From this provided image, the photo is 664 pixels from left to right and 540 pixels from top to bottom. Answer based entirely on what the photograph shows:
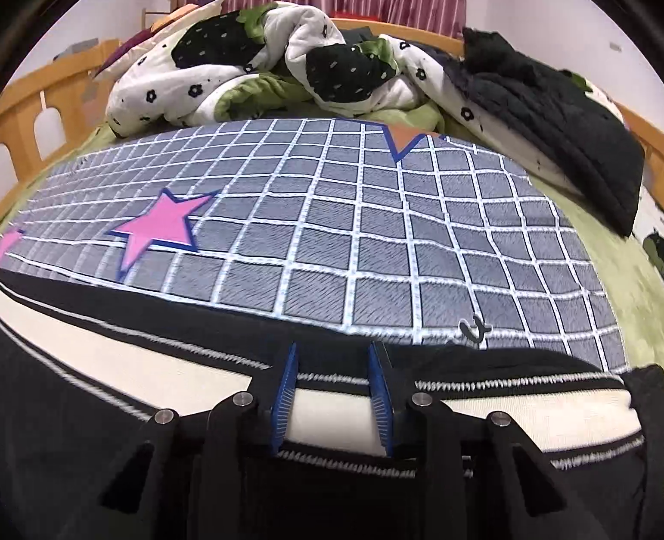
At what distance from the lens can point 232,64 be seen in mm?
339

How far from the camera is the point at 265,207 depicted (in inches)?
8.45

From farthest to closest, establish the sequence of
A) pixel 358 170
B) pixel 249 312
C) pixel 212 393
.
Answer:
pixel 358 170
pixel 249 312
pixel 212 393

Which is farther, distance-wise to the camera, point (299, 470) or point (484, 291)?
point (484, 291)

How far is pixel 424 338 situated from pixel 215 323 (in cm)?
12.3

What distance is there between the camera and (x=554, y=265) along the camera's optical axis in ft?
0.595

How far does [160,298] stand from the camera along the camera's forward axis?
15.2 centimetres

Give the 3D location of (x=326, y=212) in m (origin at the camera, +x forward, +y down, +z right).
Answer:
(0.215, -0.047, -0.005)

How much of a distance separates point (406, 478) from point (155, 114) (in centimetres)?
62.2

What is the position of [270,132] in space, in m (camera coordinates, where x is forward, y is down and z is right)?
(0.323, -0.188, -0.084)

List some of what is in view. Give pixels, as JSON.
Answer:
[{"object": "pants", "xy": [114, 420]}, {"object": "black garment", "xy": [557, 105]}]

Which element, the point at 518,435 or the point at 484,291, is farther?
the point at 484,291

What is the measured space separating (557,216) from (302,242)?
263mm

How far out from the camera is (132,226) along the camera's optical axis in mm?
200

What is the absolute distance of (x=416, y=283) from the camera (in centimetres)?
17.1

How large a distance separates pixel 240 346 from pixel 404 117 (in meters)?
0.480

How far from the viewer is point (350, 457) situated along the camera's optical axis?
0.318 ft

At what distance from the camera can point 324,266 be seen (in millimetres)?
176
